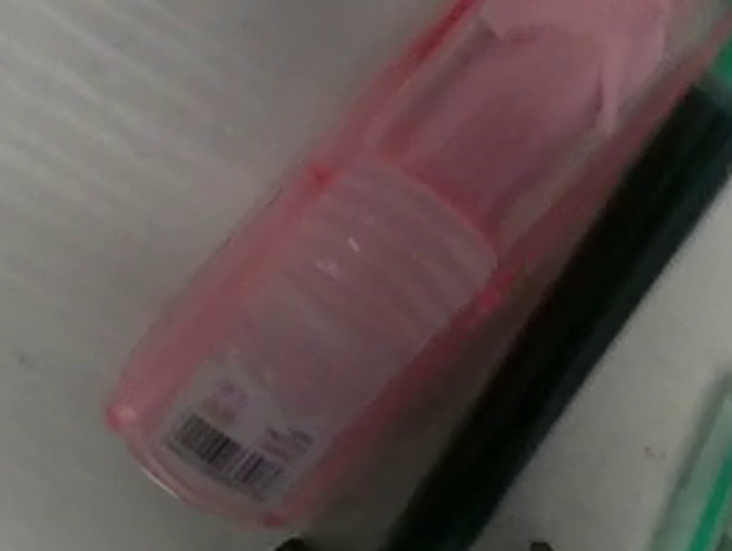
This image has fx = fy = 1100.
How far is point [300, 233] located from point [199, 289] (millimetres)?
approx 18 mm
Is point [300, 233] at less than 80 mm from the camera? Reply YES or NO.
NO
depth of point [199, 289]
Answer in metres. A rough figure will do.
0.13 m from the camera.
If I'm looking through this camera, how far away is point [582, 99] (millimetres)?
Its depth is about 112 mm.
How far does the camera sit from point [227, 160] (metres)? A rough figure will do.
Depth: 0.12 m.
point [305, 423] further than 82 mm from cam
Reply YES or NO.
YES
